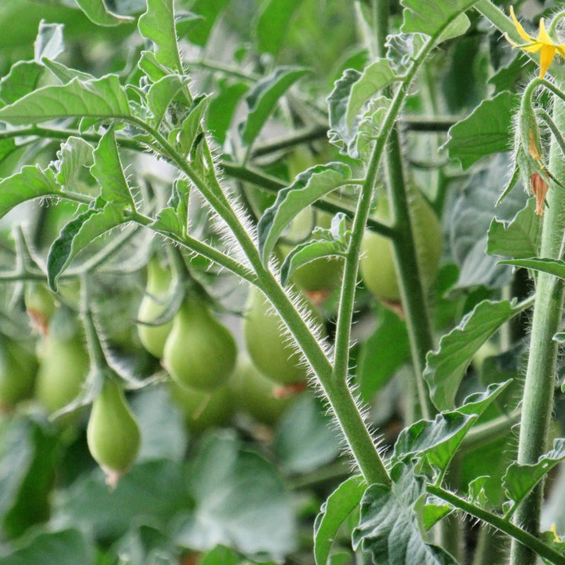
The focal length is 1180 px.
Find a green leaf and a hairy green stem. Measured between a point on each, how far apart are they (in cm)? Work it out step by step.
Green leaf: pixel (125, 500), depth ~ 59.2 cm
Hairy green stem: pixel (362, 221), depth ~ 32.3 cm
Gap across the image ~ 16.1 cm
Depth gap = 59.2 - 32.3 = 26.9 cm
Straight-line distance = sqrt(gap across the image**2 + depth gap**2) = sqrt(16.1**2 + 26.9**2) = 31.3 cm
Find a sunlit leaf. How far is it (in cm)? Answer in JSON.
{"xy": [236, 502], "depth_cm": 56.9}
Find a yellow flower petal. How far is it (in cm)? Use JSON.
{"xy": [519, 27], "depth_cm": 30.2}
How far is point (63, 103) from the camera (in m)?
0.30
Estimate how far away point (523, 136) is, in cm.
31.2
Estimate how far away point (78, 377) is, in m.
0.54
